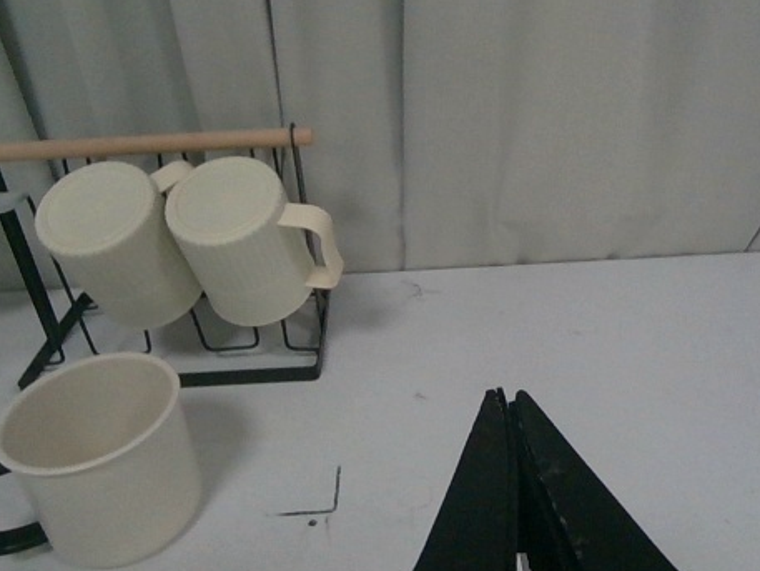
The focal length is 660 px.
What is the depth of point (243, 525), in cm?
39.9
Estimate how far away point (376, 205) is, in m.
0.592
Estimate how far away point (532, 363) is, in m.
0.524
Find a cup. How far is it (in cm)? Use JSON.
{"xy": [102, 461], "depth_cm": 32.9}
